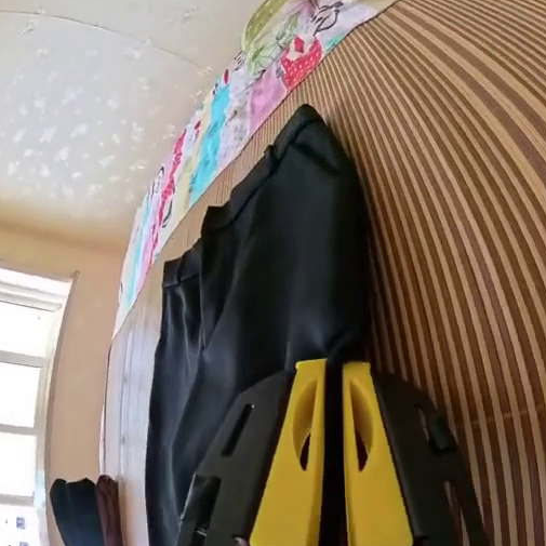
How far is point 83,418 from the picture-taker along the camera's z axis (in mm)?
1297

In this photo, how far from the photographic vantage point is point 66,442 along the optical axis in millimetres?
1195

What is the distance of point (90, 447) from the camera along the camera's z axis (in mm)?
1236

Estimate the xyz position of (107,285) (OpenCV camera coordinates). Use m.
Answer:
(-0.971, 0.022, 1.698)

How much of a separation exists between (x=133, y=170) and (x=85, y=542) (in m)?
1.411

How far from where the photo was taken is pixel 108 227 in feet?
5.412

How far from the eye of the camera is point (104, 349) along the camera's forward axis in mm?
1523

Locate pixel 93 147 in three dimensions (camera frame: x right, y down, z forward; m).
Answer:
(-0.791, -0.596, 1.232)

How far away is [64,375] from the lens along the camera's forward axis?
4.454 feet

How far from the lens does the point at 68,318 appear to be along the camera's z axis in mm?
1511

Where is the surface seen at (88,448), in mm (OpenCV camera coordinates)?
(-987, 784, 1230)

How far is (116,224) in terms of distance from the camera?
5.378ft

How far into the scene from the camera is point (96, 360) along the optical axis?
58.15 inches
